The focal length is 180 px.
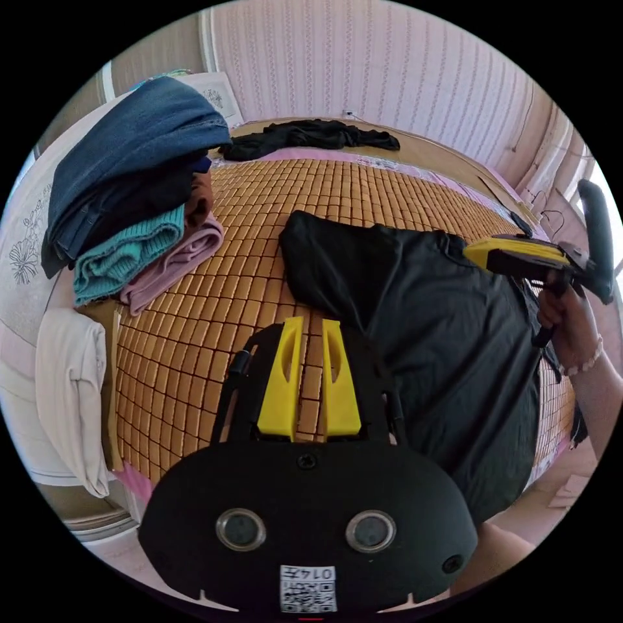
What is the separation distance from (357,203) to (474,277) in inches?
12.70

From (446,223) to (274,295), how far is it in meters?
0.490

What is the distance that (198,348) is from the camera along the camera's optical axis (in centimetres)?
24.9

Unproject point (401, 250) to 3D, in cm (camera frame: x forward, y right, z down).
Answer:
(30.2, 16.2, -12.6)

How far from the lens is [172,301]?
0.285 meters

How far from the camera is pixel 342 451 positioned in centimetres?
4.8

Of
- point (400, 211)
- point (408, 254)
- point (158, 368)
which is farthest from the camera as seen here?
point (400, 211)

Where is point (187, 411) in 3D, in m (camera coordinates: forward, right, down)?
(0.211, -0.188, 0.139)

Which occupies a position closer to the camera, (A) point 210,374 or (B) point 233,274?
(A) point 210,374

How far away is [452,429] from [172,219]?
0.528 metres

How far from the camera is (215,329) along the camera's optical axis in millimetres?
262

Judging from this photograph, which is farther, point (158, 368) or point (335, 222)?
point (335, 222)

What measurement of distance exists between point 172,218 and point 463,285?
0.536 m

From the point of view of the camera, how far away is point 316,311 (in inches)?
10.86

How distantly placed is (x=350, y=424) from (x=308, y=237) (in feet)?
1.035

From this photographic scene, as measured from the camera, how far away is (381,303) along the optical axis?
0.269 meters

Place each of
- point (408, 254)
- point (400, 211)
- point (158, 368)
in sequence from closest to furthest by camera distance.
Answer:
point (158, 368)
point (408, 254)
point (400, 211)

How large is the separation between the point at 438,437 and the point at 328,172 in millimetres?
676

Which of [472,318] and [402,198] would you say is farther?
[402,198]

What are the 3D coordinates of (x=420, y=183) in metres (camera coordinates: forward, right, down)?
(0.464, 0.370, -0.464)

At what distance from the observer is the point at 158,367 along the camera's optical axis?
235mm

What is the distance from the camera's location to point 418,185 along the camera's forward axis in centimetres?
45.8

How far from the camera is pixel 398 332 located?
0.263 m
